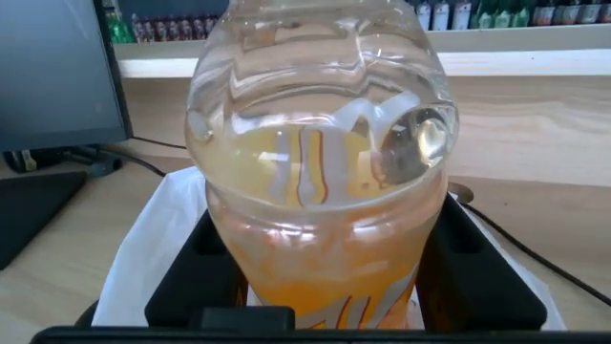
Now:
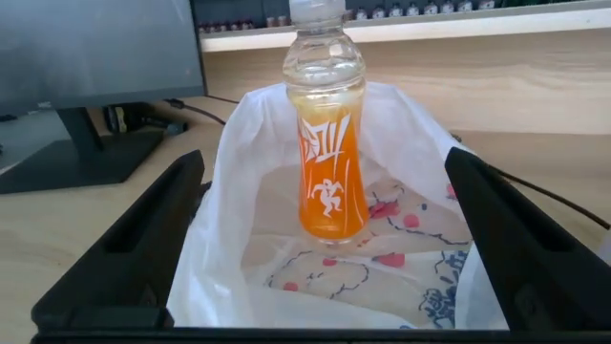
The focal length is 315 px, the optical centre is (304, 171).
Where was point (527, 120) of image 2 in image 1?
[552, 169]
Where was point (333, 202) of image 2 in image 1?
out of view
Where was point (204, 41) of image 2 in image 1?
[126, 63]
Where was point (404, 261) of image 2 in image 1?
out of view
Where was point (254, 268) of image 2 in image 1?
out of view
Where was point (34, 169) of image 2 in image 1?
out of view
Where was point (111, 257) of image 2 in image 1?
on the gripper
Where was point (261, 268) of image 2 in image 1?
out of view
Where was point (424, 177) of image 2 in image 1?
hidden
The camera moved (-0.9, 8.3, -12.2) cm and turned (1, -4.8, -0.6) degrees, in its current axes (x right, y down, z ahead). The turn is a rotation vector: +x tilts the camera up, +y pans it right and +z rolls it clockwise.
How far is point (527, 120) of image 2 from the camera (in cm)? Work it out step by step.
Match in image 1: (552, 169)
Lens distortion: small
With the camera's turn undone = (552, 169) rotated by (-1, 4.8, 0.6) degrees = (598, 177)
Disparity in x = 598 − 527 = 71 px
Pixels from centre = 598 − 304 = 294 px
Depth = (focal length × move right − pixels from centre × move ahead) / disparity = (315 × (-0.9) − 294 × (-12.2)) / 71 = (-283.5 − (-3586.8)) / 71 = 3303.3 / 71 = 46.5 cm
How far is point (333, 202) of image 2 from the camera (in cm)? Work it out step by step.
Match in image 1: out of view, so can't triangulate
Depth ≈ 26.7 cm
